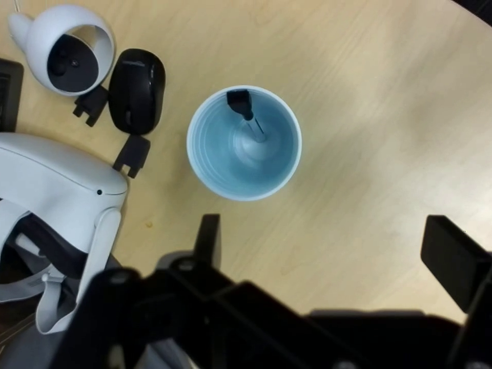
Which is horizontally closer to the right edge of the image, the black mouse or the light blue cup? the light blue cup
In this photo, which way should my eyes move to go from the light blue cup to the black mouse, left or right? left
